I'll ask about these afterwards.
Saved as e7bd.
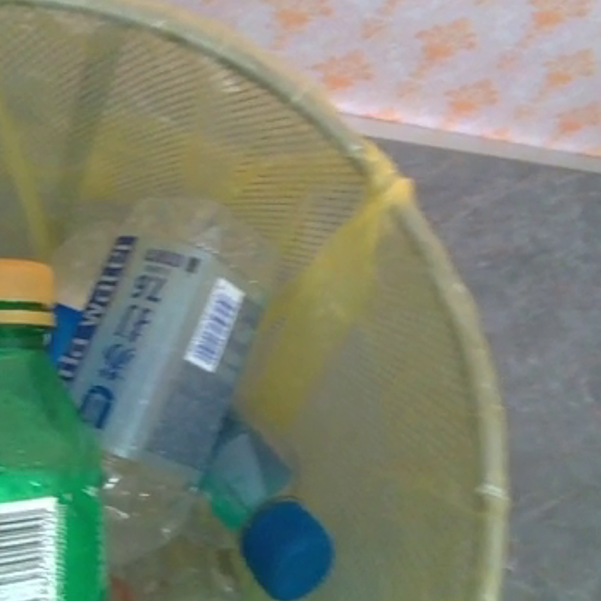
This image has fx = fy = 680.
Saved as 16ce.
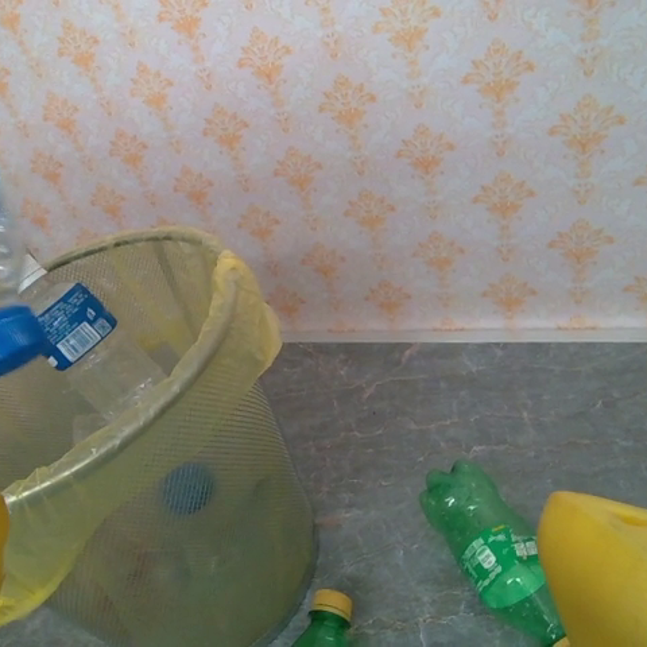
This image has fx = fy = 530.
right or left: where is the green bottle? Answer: right
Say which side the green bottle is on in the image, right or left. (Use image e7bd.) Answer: left
